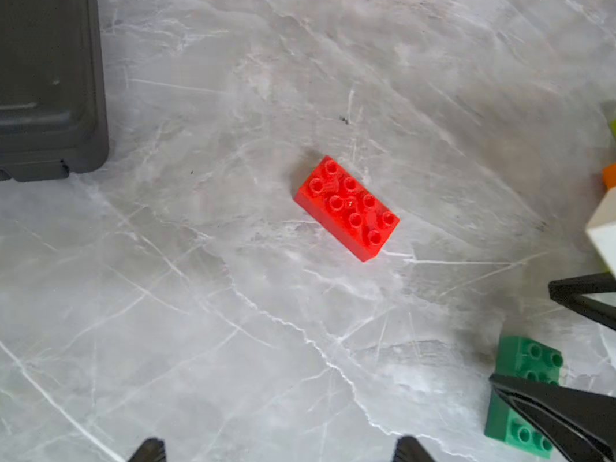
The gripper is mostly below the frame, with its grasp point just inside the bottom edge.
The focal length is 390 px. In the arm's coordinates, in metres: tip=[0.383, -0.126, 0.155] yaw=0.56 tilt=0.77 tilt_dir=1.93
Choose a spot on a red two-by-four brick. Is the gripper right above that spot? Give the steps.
Red two-by-four brick: pixel (347, 208)
Going straight down, the gripper lands at: (233, 403)
Offset right in the image ≈ 0.068 m
Offset up in the image ≈ 0.111 m
Image right, in the arm's axes = (cos(yaw), sin(yaw)) = (cos(0.56), sin(0.56)) = (0.847, 0.531)
Image up, in the arm's axes = (-sin(yaw), cos(yaw)) = (-0.531, 0.847)
Move = offset right · image right + offset up · image up = 0.068 · (0.847, 0.531) + 0.111 · (-0.531, 0.847) = (-0.001, 0.130) m
Target = tip + move = (0.383, -0.126) + (-0.001, 0.130) = (0.382, 0.004) m
Length of the move = √((-0.001)² + 0.130²) = 0.130 m
Lined up (within 0.02 m)? 0.130 ≥ 0.02, so no
